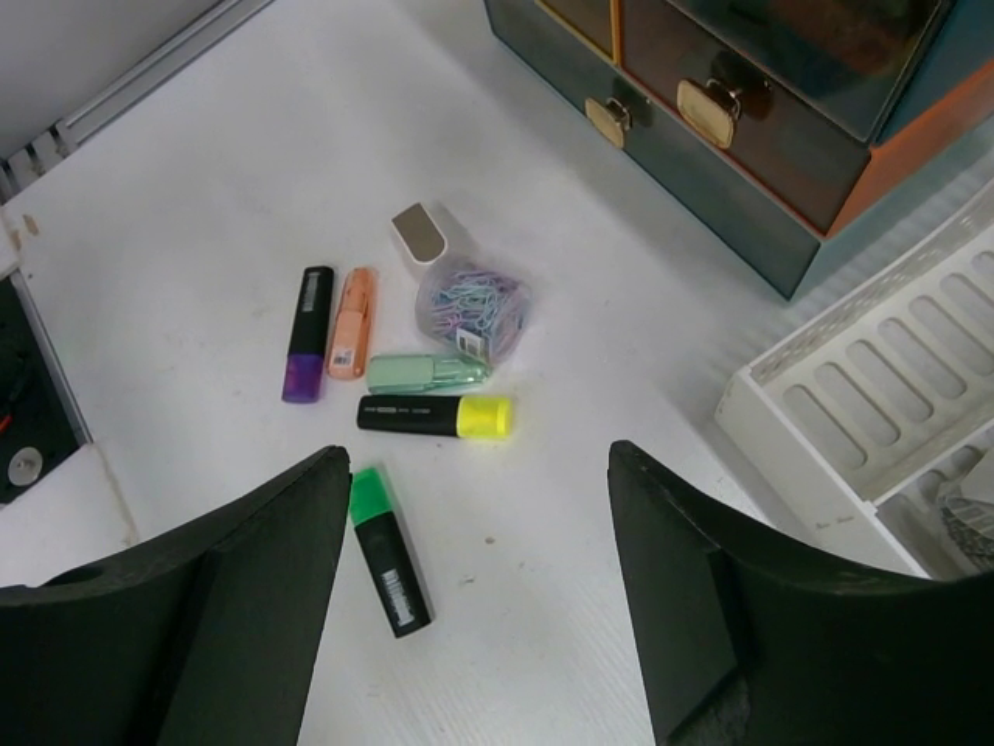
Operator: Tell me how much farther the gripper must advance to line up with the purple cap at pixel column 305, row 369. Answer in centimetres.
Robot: 20.0 cm
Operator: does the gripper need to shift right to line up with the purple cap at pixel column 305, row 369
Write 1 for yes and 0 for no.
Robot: 0
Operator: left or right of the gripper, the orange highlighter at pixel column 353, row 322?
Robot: left
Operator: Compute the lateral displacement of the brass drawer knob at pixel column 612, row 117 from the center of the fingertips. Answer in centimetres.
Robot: right 7.9 cm
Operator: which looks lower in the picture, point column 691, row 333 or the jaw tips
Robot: the jaw tips
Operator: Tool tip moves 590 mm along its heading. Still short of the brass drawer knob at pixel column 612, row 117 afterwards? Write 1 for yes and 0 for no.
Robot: 0
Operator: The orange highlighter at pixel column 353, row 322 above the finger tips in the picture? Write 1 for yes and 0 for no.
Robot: 1
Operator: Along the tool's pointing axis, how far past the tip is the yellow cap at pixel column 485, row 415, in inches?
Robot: 5.9 in
